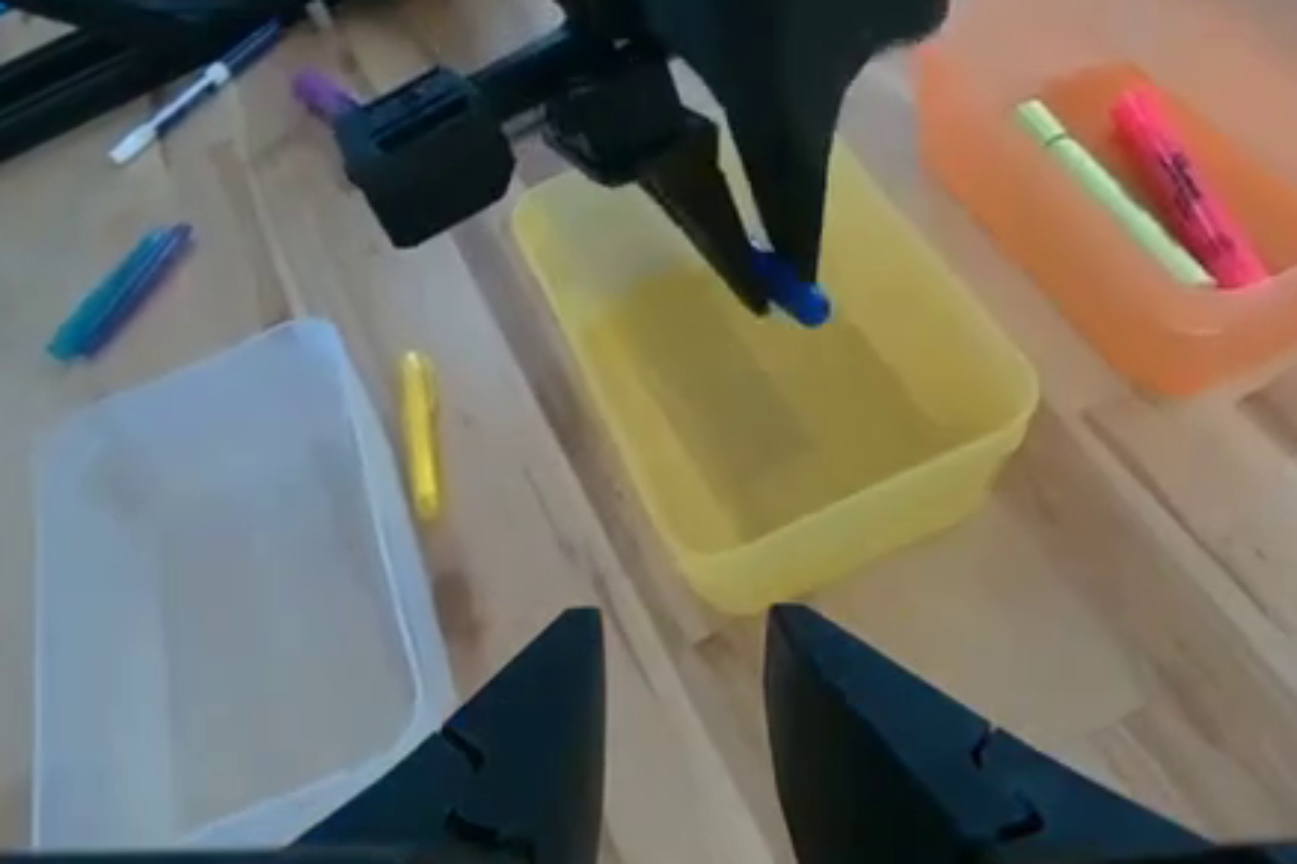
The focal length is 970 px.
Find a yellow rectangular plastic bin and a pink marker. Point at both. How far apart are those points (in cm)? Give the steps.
Yellow rectangular plastic bin: at (817, 443), depth ≈ 37.4 cm
Pink marker: at (1188, 206), depth ≈ 37.1 cm
Difference across the image ≈ 17.1 cm
Depth difference = 37.4 − 37.1 = 0.3 cm
Distance = √(difference across the image² + depth difference²) = √(17.1² + 0.3²) = 17.1 cm
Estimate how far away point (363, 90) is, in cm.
56.4
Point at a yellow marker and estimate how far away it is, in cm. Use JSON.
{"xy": [416, 369], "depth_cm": 43.0}
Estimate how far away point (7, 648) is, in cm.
40.8
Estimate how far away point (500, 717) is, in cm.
7.7
